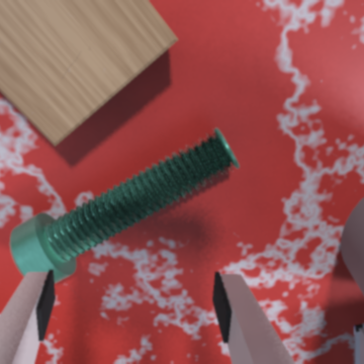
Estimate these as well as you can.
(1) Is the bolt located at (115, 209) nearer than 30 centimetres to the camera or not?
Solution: yes
